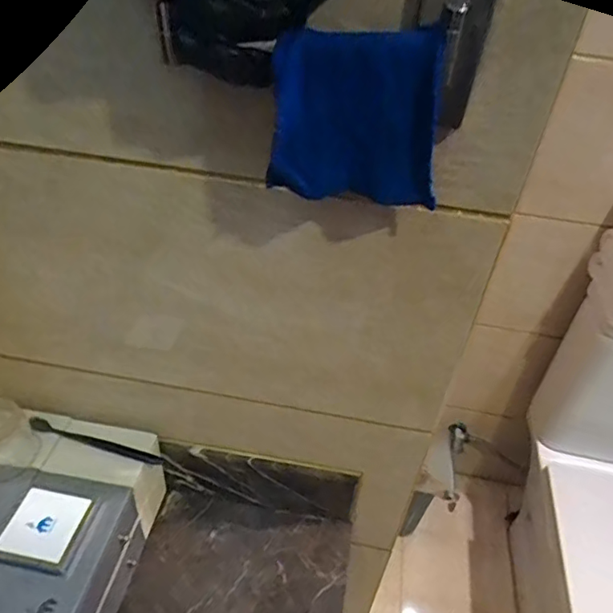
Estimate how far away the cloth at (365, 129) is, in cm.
40.1
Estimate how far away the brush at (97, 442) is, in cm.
71.4
